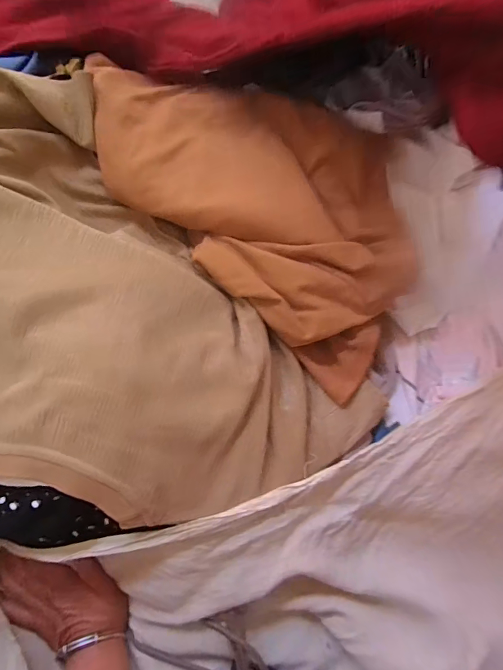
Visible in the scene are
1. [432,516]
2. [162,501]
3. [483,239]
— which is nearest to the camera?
[162,501]

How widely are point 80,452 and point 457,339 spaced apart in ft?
1.28

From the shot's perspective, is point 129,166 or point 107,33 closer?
point 129,166

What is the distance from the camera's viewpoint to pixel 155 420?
341mm

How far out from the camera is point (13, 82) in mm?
405

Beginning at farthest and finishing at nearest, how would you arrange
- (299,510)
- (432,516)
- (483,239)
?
(483,239) > (432,516) > (299,510)

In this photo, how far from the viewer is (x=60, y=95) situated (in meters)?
0.42

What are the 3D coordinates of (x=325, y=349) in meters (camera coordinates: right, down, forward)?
(0.078, 0.014, 0.419)

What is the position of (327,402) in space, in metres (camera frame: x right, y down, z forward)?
(0.079, 0.070, 0.413)

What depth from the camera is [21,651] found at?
38.1 cm

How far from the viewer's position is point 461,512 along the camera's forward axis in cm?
42.5

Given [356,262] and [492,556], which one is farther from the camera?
[492,556]

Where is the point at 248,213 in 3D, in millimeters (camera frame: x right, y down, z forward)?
(-3, -134, 422)

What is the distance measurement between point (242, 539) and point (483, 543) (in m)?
0.27

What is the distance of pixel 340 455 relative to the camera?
40.4cm

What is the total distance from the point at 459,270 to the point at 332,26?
0.934ft

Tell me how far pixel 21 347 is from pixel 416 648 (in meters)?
0.47

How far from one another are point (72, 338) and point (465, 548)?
18.09 inches

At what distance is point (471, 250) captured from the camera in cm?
46.5

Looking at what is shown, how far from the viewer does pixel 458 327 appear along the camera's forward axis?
0.43 meters

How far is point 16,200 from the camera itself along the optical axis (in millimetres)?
381

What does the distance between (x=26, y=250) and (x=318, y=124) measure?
376mm

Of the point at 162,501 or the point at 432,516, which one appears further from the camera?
the point at 432,516
